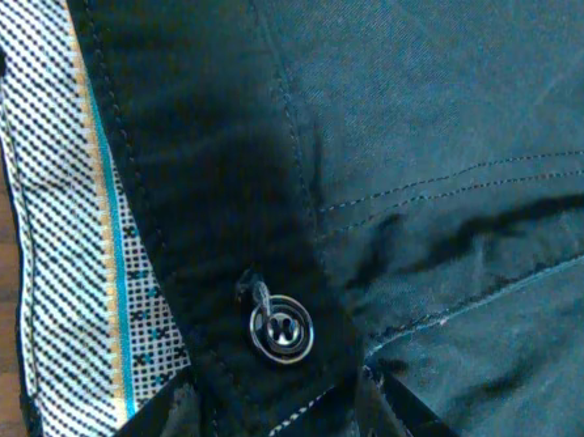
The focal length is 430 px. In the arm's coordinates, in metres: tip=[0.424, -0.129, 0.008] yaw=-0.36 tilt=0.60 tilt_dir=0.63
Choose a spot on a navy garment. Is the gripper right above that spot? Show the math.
Navy garment: at (426, 156)
Where the gripper would land: (281, 386)
Offset right in the image ~ 0.049 m
Offset up in the image ~ 0.059 m
Image right, in the arm's axes = (cos(yaw), sin(yaw)) = (cos(-0.36), sin(-0.36)) = (0.936, -0.352)
Image up, in the arm's axes = (-sin(yaw), cos(yaw)) = (0.352, 0.936)
Move = offset right * image right + offset up * image up = 0.049 * (0.936, -0.352) + 0.059 * (0.352, 0.936) = (0.067, 0.038) m
Goal = tip + move = (0.424, -0.129) + (0.067, 0.038) = (0.491, -0.091) m
Length of the move = sqrt(0.067**2 + 0.038**2) = 0.077 m
Lined up (within 0.02 m)? 0.077 >= 0.02, so no
